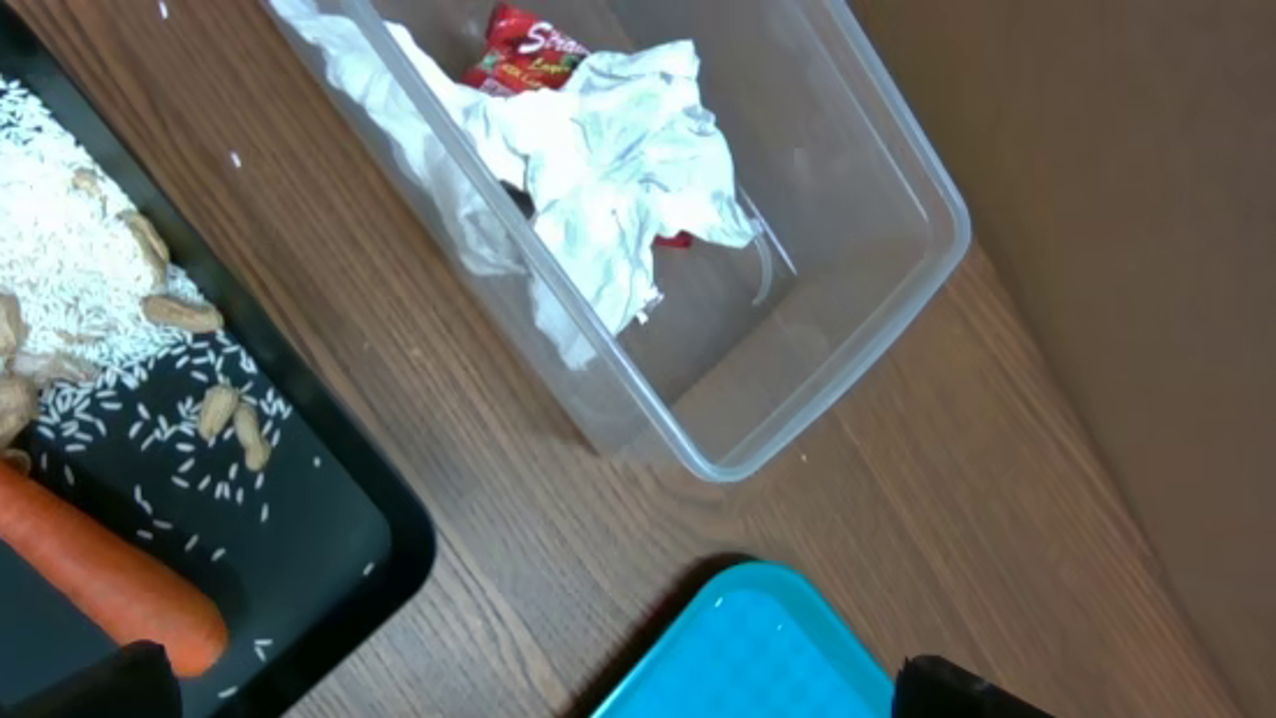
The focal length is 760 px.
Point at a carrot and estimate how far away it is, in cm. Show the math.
Location: (130, 594)
Edges: (34, 566), (73, 509)
Size in pixels = √((73 - 34)² + (566 - 509)²) = 69 px
Physical size ≈ 2.3 cm
Depth = focal length × physical size / size in pixels = 760 × 2.3 / 69 = 25.3 cm
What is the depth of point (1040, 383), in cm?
48.6
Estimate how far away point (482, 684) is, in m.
0.337
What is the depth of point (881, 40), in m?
0.456
